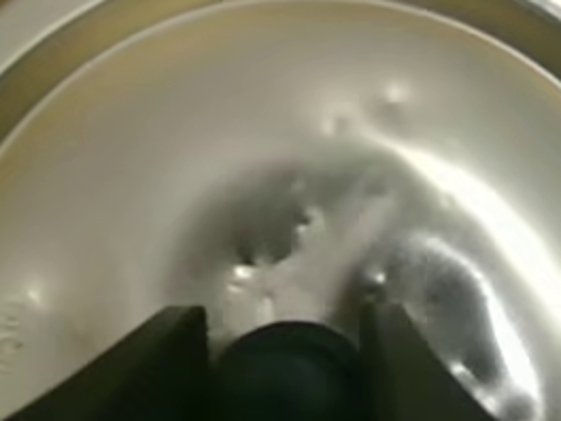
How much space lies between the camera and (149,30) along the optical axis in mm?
145

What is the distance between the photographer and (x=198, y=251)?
5.73 inches

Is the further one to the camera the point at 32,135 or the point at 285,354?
the point at 32,135

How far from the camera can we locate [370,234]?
14.0 centimetres

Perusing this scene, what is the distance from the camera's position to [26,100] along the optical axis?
0.15 meters

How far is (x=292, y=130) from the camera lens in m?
0.14

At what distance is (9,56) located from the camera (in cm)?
14.4

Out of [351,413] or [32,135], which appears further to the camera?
[32,135]

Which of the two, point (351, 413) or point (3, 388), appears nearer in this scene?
point (351, 413)

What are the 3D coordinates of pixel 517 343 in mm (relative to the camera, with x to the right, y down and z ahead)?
(39, 22, 135)

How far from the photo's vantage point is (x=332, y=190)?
0.14 metres

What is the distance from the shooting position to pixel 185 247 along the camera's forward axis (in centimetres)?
14.6

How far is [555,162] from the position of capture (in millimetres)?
133

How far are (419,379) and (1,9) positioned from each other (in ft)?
0.31

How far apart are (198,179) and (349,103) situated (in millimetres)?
29

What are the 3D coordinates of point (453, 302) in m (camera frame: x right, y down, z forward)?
(0.029, 0.015, 0.137)

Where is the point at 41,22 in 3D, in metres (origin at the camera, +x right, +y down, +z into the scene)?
(-0.040, -0.032, 0.143)

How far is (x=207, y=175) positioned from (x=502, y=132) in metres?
0.05

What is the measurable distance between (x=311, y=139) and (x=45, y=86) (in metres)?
0.05

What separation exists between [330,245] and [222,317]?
2.2 centimetres

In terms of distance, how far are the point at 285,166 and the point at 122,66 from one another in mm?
34
